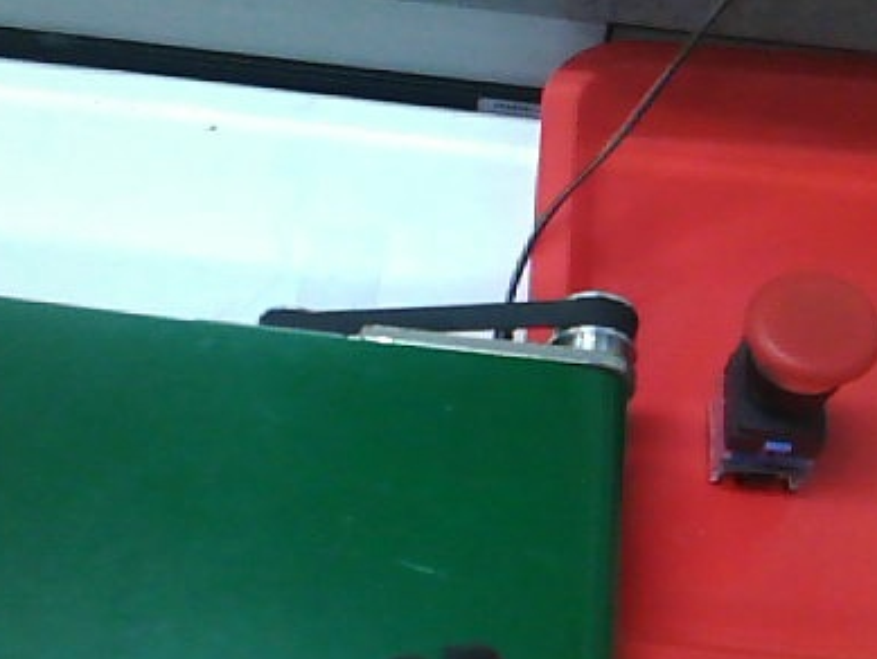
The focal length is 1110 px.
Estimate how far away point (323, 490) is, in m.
0.296
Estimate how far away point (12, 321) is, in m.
0.319
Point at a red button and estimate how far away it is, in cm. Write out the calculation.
Pixel: (810, 328)
Edge pixels: (756, 358), (869, 301)
Apparent size = √((869 - 756)² + (358 - 301)²) = 127 px
Real size ≈ 3.8 cm
Distance from the camera = focal length · real size / apparent size = 1110 · 3.8 / 127 = 33.2 cm
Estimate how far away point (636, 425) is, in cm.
38.9
